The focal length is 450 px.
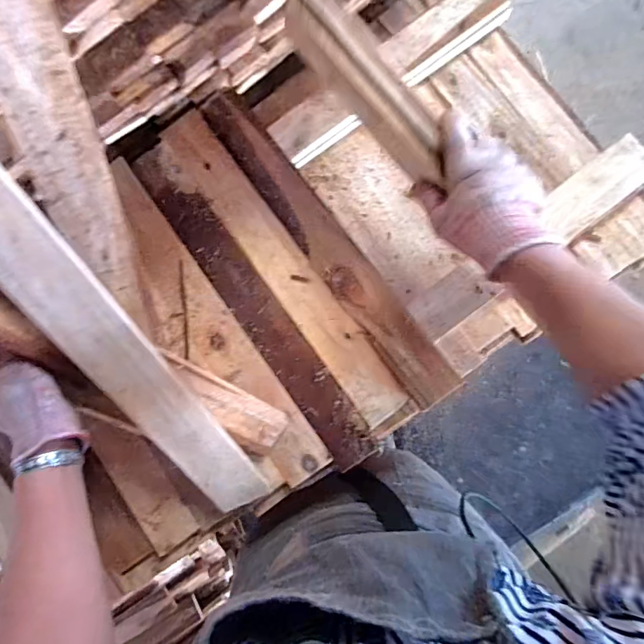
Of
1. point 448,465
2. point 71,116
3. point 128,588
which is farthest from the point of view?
point 448,465

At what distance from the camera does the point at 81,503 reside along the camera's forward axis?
0.379 metres

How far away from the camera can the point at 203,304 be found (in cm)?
58.3

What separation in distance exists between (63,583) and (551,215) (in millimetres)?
667

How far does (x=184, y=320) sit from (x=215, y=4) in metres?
0.367

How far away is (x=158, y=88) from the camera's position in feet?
1.931

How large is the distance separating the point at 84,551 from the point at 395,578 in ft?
0.878

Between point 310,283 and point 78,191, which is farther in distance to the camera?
point 310,283

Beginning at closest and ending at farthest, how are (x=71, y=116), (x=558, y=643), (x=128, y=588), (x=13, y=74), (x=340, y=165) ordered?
(x=558, y=643) → (x=13, y=74) → (x=71, y=116) → (x=128, y=588) → (x=340, y=165)

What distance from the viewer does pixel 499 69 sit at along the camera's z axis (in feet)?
2.337

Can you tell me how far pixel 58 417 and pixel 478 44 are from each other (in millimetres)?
748

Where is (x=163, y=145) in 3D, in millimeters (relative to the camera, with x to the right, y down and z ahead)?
(-225, -242, 625)

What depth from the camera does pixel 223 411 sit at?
49.3 cm

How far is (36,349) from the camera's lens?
0.393 metres

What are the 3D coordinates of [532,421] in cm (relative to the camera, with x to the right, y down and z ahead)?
(57.4, 28.6, 133.9)

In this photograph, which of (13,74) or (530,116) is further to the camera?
(530,116)

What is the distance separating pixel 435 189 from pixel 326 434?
0.301 meters

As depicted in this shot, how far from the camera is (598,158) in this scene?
2.174 ft

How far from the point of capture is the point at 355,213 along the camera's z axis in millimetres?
679

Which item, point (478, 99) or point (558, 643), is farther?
point (478, 99)

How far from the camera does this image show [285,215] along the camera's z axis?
599mm

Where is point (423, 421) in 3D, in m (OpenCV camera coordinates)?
(0.283, 0.298, 1.352)

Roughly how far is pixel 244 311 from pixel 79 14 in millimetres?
350
